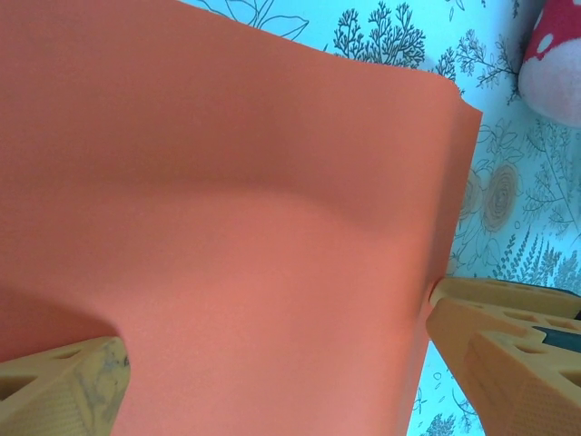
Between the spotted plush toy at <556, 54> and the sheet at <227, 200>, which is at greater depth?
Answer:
spotted plush toy
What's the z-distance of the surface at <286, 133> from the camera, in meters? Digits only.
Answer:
0.108
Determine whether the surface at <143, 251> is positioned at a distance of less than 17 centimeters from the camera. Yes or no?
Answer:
Yes
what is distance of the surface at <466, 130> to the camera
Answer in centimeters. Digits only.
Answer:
16.0
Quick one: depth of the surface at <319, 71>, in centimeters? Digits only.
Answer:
11.0
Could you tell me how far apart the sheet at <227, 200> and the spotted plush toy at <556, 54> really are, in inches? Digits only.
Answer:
5.9
